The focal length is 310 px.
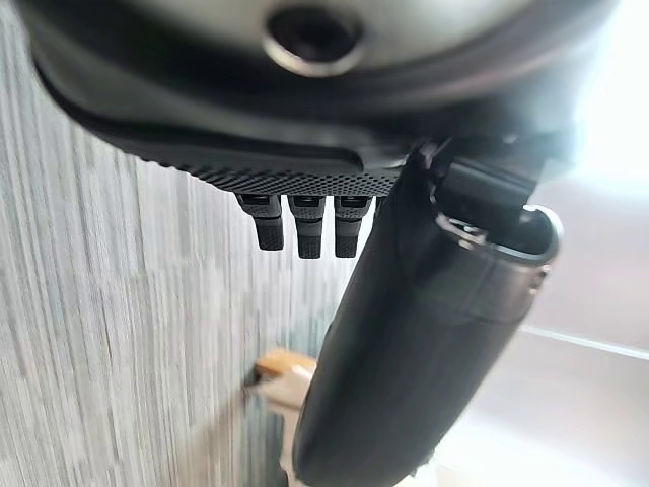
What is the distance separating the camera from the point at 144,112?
5.7 cm

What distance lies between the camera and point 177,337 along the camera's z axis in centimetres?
76.4

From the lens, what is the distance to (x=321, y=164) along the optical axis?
2.83 inches

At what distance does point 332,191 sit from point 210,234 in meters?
0.747

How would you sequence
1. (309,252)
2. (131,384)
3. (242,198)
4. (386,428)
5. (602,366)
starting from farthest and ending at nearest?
(602,366) > (131,384) > (309,252) > (242,198) > (386,428)

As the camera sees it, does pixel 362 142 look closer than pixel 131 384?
Yes

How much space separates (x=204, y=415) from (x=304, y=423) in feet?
3.202

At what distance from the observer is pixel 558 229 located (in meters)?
0.063

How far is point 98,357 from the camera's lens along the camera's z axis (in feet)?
2.060

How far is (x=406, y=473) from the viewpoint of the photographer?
3.14 inches

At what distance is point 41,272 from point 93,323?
136 mm

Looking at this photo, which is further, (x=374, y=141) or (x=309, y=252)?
(x=309, y=252)

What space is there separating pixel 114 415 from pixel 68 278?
1.082 ft

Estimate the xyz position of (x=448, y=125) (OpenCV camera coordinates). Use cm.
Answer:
(2.1, -2.5, 5.9)

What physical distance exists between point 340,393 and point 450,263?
0.141 feet

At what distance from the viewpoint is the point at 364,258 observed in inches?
2.81

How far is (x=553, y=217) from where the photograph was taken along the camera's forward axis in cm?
6.5

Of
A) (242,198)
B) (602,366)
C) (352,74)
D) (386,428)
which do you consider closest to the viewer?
(352,74)

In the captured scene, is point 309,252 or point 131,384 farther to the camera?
point 131,384

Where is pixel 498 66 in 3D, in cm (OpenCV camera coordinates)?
(2.6, -3.0, 4.9)

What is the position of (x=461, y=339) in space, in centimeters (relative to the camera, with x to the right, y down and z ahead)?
(2.5, 1.7, 6.4)

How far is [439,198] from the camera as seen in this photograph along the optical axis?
6.6 cm

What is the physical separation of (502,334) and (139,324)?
789 mm
